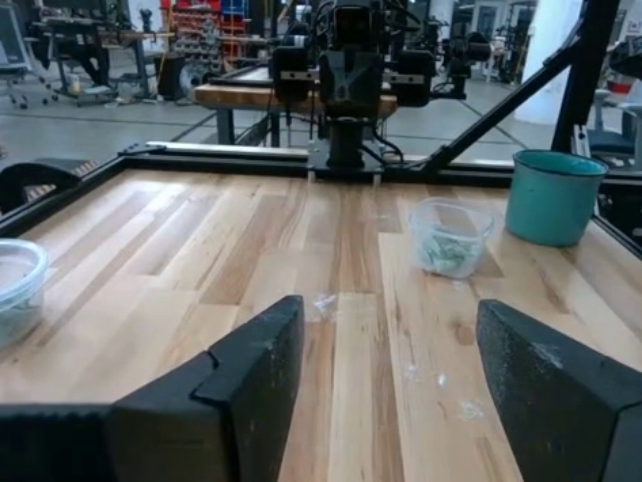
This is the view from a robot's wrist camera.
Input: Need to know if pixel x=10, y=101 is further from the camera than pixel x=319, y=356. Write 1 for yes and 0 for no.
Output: 1
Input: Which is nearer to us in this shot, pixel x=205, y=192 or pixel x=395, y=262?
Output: pixel x=395, y=262
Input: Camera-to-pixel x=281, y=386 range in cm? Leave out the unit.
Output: 8.4
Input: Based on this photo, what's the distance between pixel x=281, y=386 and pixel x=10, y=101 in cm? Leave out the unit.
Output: 565.6
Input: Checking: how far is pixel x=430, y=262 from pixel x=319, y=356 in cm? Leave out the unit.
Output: 18.0
